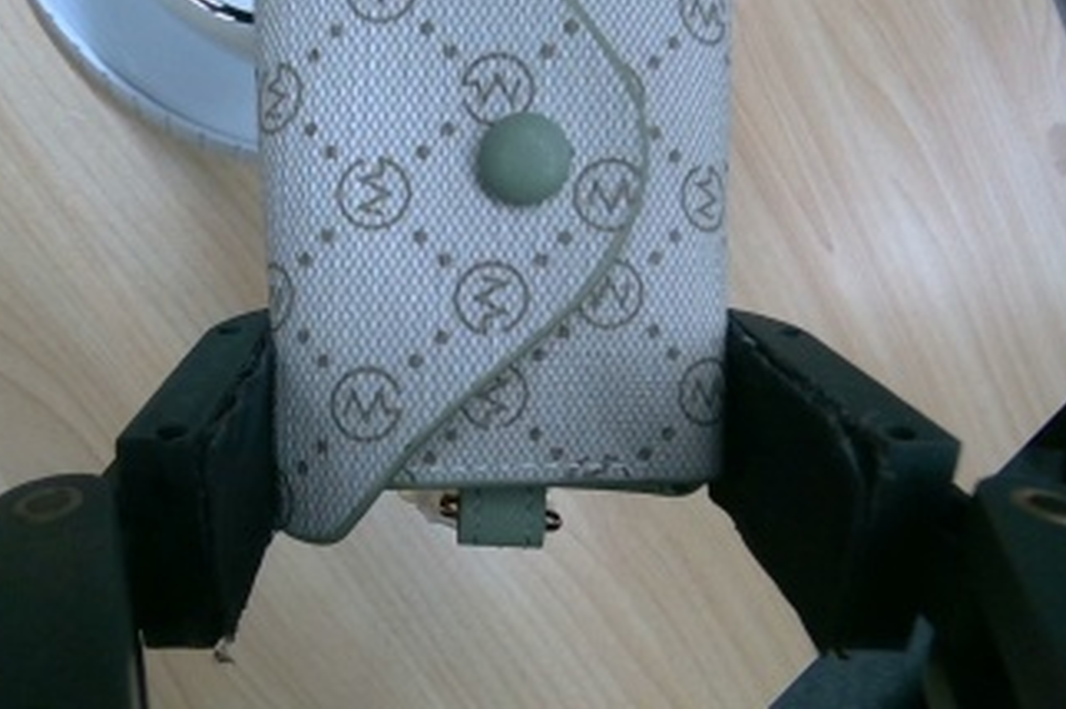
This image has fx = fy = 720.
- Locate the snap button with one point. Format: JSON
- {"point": [524, 160]}
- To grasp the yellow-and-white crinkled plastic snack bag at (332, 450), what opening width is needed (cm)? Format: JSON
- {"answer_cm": null}
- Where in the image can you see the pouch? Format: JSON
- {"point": [491, 213]}
